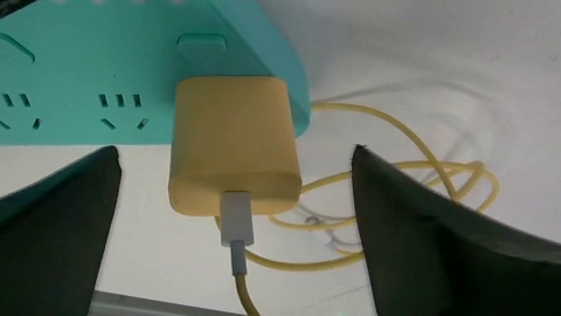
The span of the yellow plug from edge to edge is 4.0 centimetres.
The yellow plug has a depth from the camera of 14.8 centimetres.
